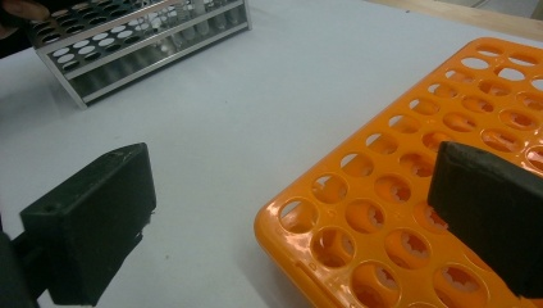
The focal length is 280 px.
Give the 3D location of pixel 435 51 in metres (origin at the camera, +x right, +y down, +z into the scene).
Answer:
(0.181, -0.112, 0.305)

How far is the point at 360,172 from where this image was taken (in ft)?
0.508

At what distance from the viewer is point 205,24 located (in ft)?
1.171

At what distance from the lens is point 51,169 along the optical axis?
254mm

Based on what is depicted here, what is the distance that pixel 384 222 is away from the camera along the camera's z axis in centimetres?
13.0

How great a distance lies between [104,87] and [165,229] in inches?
8.14

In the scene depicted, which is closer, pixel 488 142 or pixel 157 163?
pixel 488 142

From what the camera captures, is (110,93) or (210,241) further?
(110,93)

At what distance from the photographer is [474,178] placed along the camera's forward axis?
6.9 centimetres

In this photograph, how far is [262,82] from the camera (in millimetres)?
305

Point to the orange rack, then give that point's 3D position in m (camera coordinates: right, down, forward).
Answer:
(410, 214), at (0.066, 0.029, 0.131)

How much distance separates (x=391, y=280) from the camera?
0.116 metres

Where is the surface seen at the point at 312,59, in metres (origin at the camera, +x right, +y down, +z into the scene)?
(0.048, -0.110, 0.325)

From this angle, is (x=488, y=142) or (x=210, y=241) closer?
(x=488, y=142)

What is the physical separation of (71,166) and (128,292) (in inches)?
5.78

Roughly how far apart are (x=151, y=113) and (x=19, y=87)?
0.222m

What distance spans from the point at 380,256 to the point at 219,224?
11.3 centimetres

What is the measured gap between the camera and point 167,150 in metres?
0.252
